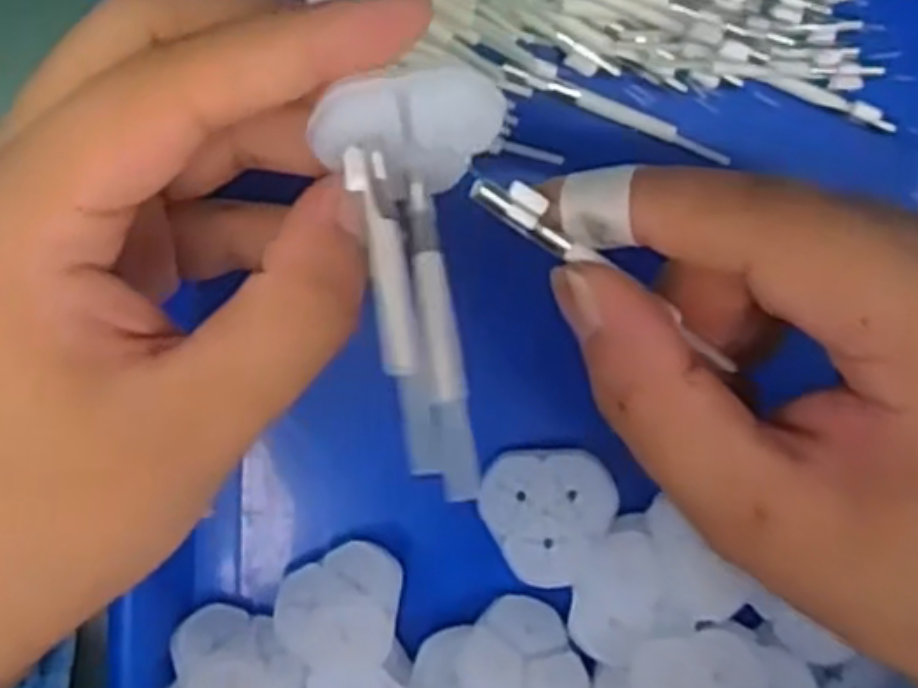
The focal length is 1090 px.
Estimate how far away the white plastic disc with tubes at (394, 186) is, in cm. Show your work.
Edge pixels: (446, 59), (413, 474)
Real size ≈ 7.8 cm
Size in pixels = √((446 - 413)² + (474 - 59)²) = 416 px
Depth = focal length · real size / size in pixels = 1090 · 7.8 / 416 = 20.4 cm
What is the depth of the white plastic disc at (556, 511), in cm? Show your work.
Edge pixels: (477, 509), (619, 509)
Real size ≈ 4.0 cm
Size in pixels = 619 - 477 = 142 px
Depth = focal length · real size / size in pixels = 1090 · 4.0 / 142 = 30.7 cm
